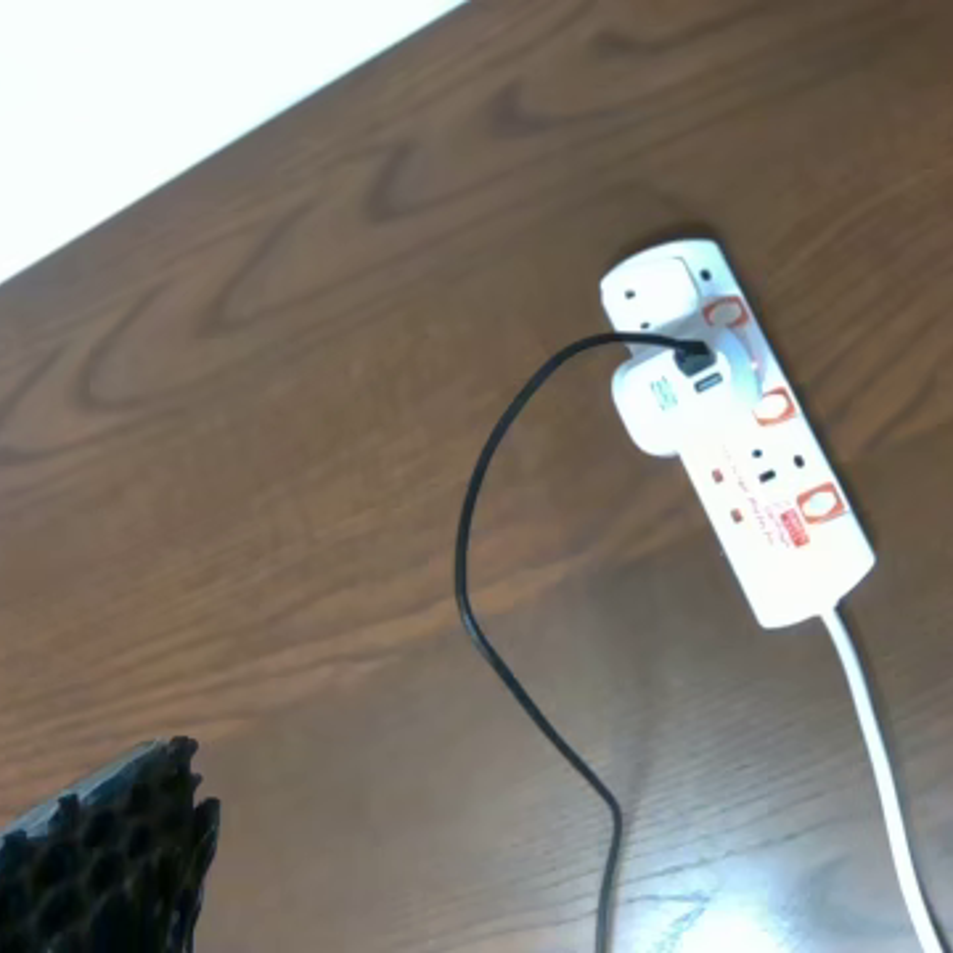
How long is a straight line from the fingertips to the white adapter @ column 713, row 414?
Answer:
328 millimetres
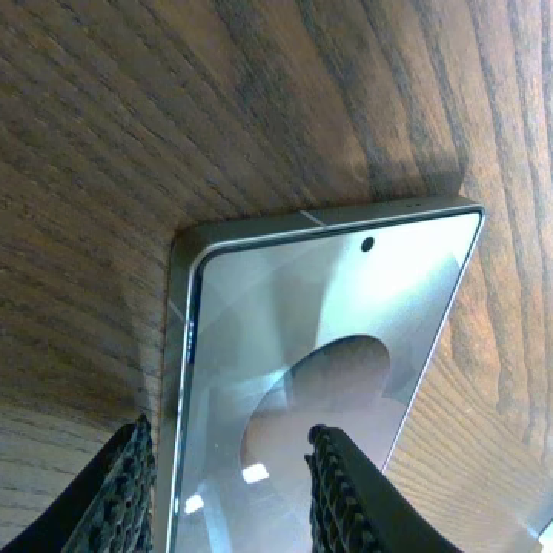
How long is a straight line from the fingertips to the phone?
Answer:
34 millimetres
